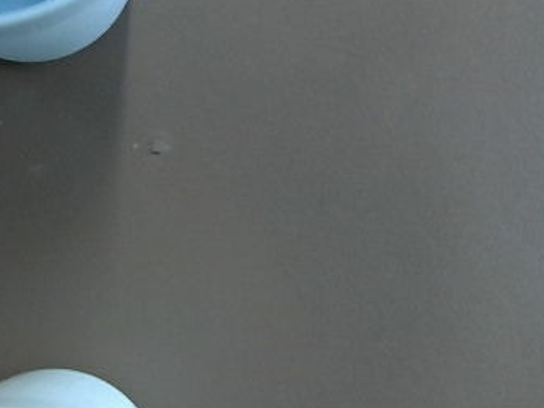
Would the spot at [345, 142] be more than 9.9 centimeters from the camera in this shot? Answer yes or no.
yes

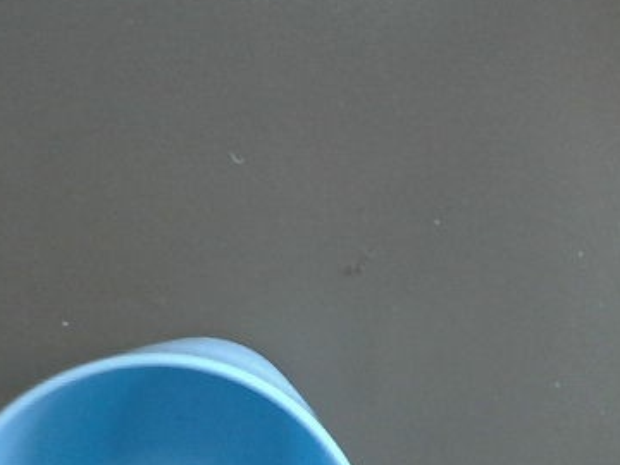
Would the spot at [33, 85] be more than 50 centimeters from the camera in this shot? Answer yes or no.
no

